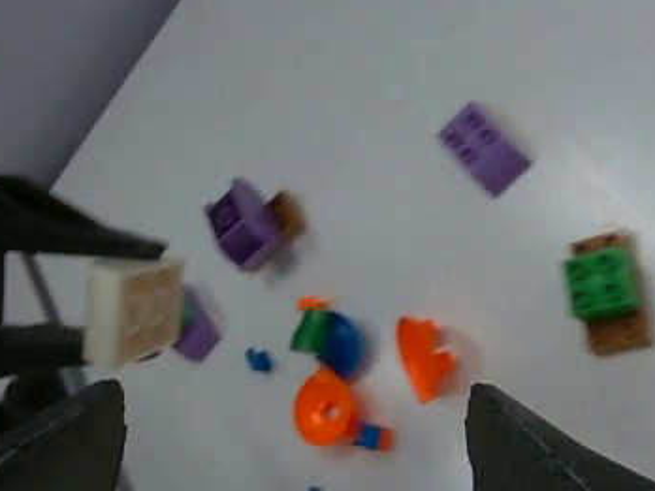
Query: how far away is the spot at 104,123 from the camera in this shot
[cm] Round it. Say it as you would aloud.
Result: seventy-six centimetres
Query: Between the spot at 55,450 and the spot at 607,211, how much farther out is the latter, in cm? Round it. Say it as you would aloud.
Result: thirty-one centimetres
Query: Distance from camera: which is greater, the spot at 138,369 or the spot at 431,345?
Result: the spot at 138,369
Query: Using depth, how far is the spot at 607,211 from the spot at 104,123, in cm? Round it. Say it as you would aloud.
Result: fifty-three centimetres
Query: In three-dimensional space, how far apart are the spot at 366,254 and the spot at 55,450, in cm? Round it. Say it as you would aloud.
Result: forty-one centimetres
